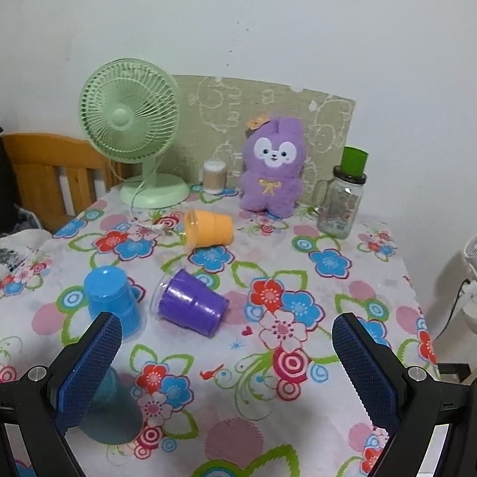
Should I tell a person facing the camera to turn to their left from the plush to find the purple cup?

No

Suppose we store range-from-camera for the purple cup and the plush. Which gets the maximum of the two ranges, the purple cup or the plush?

The plush

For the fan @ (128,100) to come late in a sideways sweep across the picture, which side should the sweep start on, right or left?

Right

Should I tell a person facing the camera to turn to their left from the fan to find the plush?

Yes

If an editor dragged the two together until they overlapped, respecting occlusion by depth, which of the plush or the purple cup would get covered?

The plush

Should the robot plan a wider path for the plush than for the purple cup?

Yes

